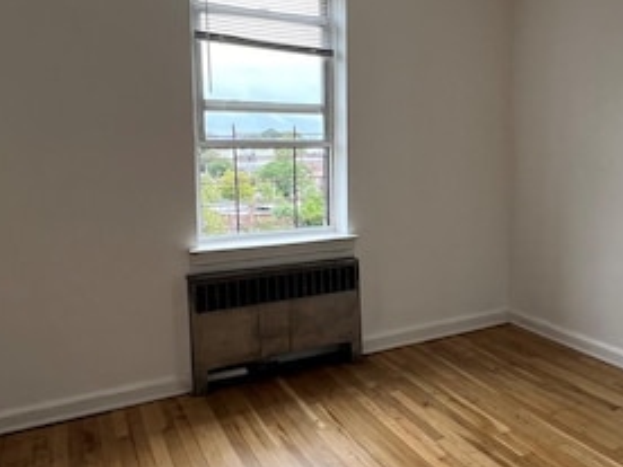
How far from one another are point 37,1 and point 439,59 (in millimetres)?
2213

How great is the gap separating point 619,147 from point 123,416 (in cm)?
306

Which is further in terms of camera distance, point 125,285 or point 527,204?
point 527,204

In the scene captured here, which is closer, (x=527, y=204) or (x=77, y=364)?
(x=77, y=364)

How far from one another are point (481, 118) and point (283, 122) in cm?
142

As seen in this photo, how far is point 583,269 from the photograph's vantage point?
3542 mm

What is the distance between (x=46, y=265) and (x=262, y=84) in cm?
144

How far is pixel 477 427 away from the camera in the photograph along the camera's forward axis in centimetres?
279

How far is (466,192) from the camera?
13.4 feet

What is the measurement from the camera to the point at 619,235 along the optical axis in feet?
10.6

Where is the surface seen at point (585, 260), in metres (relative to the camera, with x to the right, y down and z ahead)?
(1.77, 0.18, 3.52)

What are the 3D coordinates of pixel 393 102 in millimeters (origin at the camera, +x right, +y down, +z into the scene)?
(556, -856, 3781)

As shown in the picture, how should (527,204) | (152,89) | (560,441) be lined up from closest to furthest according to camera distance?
(560,441) < (152,89) < (527,204)

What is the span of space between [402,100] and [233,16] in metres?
1.12

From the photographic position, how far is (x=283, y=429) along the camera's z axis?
3.01 m

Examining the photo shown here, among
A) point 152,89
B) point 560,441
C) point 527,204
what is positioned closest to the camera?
point 560,441

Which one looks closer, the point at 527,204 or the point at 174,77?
the point at 174,77

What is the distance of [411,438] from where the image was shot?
2.77 meters

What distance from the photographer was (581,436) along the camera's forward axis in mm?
2582

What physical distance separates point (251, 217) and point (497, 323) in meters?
1.97

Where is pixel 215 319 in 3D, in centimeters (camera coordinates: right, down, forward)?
(-47, 46, 350)

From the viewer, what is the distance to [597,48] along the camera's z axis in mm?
3271

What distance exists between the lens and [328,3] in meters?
3.69
